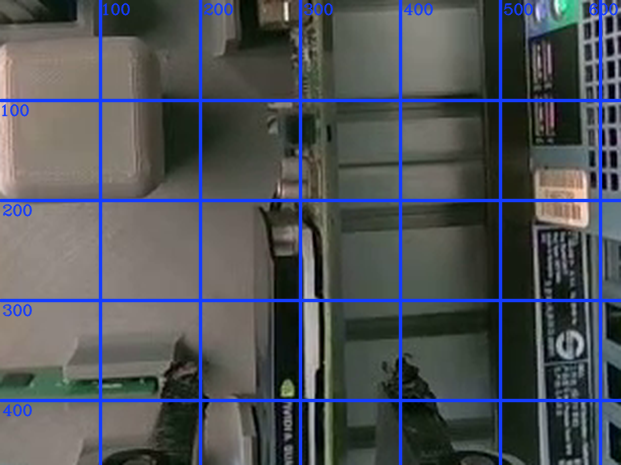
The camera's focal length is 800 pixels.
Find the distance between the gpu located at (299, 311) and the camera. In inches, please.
8.2 inches from the camera.
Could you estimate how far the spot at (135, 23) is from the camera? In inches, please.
Roughly 10.6 inches from the viewpoint.
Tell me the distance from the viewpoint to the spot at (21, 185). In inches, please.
Approximately 5.4 inches.
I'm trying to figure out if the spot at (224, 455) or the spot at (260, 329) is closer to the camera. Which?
The spot at (260, 329) is nearer.
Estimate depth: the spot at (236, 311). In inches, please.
Its depth is about 11.2 inches.
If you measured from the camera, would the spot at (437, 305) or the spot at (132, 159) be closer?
the spot at (132, 159)
